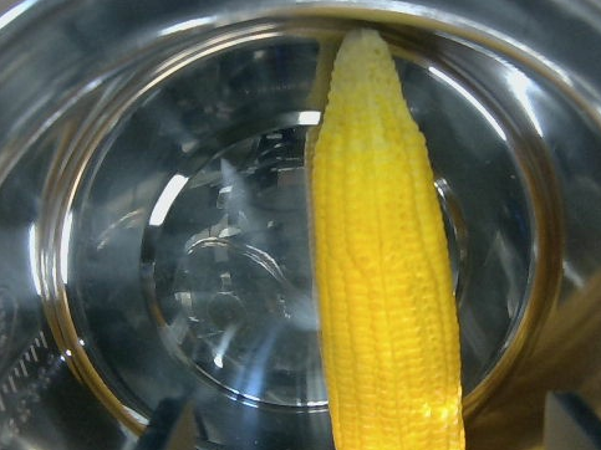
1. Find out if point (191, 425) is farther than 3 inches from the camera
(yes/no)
Yes
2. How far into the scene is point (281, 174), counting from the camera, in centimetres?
Roughly 22.6 centimetres
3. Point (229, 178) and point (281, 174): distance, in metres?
Roughly 0.021 metres
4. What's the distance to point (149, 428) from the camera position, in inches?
Roughly 5.2 inches
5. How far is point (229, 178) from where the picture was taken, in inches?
Roughly 8.9 inches
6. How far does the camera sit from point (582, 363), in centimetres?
Roughly 20.3 centimetres
